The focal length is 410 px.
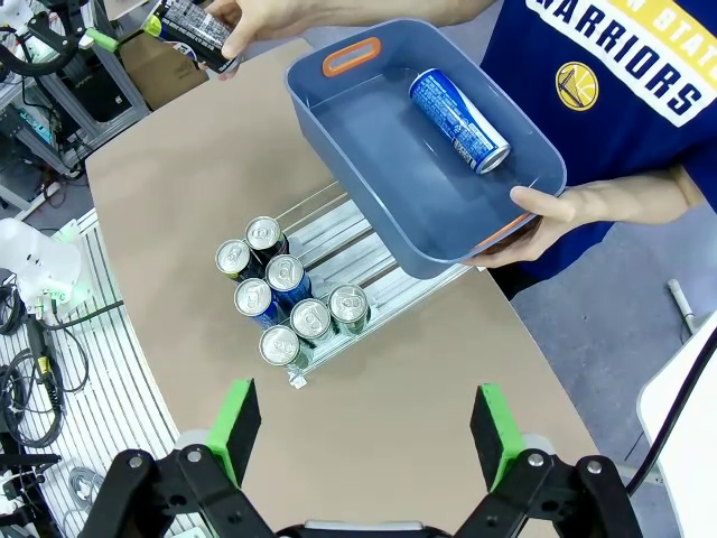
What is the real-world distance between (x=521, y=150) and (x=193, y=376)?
599 mm

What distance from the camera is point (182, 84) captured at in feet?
5.850

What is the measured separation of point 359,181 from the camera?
1.255ft

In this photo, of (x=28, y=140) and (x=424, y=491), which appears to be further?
(x=28, y=140)

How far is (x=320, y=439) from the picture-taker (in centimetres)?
60.5

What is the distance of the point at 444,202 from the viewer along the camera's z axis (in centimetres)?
44.7

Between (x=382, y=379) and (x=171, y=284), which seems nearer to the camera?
(x=382, y=379)

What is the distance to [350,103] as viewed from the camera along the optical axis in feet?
1.569

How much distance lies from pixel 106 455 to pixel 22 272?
44.8 cm

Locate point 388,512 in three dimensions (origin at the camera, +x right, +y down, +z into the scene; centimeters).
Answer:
(5.1, 36.8, 56.9)

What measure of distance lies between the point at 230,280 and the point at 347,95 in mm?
373

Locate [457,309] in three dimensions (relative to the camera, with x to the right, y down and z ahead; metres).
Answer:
(0.168, 0.048, 0.655)

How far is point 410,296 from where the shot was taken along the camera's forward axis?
65.8cm

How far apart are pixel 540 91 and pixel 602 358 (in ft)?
4.698

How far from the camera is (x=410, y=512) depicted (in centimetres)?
56.8

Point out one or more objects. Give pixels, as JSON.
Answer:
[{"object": "dispenser", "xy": [375, 289]}]

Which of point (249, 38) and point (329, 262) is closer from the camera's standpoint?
point (249, 38)

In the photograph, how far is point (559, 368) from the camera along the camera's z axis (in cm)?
149.3
